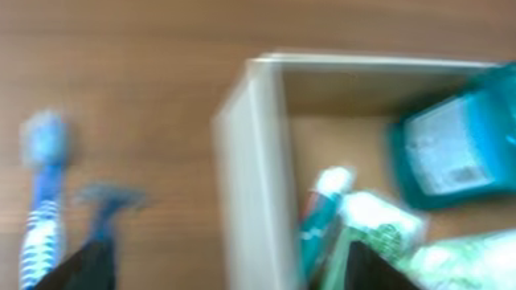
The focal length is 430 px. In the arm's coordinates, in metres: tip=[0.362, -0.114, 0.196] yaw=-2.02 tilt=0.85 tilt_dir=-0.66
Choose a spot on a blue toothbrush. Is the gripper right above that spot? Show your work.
Blue toothbrush: at (46, 129)
Going straight down, the gripper lands at: (157, 271)
Offset right in the image: about -0.083 m
Offset up in the image: about 0.091 m
Image right, in the arm's axes = (cos(yaw), sin(yaw)) = (cos(-2.02), sin(-2.02)) = (-0.434, -0.901)
Image up, in the arm's axes = (-sin(yaw), cos(yaw)) = (0.901, -0.434)
Move = offset right * image right + offset up * image up = -0.083 * (-0.434, -0.901) + 0.091 * (0.901, -0.434) = (0.118, 0.035) m
New position = tip + move = (0.362, -0.114) + (0.118, 0.035) = (0.480, -0.079) m
Length of the move = sqrt(0.118^2 + 0.035^2) = 0.123 m
Lined up (within 0.02 m)? 0.123 >= 0.02, so no
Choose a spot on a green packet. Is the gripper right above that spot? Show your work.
Green packet: at (379, 224)
Going straight down, the gripper lands at: (157, 271)
Offset right in the image: about 0.152 m
Offset up in the image: about 0.032 m
Image right, in the arm's axes = (cos(yaw), sin(yaw)) = (cos(-2.02), sin(-2.02)) = (-0.434, -0.901)
Image up, in the arm's axes = (-sin(yaw), cos(yaw)) = (0.901, -0.434)
Move = offset right * image right + offset up * image up = 0.152 * (-0.434, -0.901) + 0.032 * (0.901, -0.434) = (-0.037, -0.151) m
New position = tip + move = (0.362, -0.114) + (-0.037, -0.151) = (0.325, -0.265) m
Length of the move = sqrt((-0.037)^2 + (-0.151)^2) = 0.155 m
Lined up (within 0.02 m)? 0.155 >= 0.02, so no
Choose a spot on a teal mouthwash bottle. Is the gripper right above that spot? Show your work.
Teal mouthwash bottle: at (492, 142)
Going straight down, the gripper lands at: (157, 271)
Offset right in the image: about 0.185 m
Offset up in the image: about 0.072 m
Image right, in the arm's axes = (cos(yaw), sin(yaw)) = (cos(-2.02), sin(-2.02)) = (-0.434, -0.901)
Image up, in the arm's axes = (-sin(yaw), cos(yaw)) = (0.901, -0.434)
Move = offset right * image right + offset up * image up = 0.185 * (-0.434, -0.901) + 0.072 * (0.901, -0.434) = (-0.015, -0.198) m
New position = tip + move = (0.362, -0.114) + (-0.015, -0.198) = (0.347, -0.312) m
Length of the move = sqrt((-0.015)^2 + (-0.198)^2) = 0.199 m
Lined up (within 0.02 m)? 0.199 >= 0.02, so no
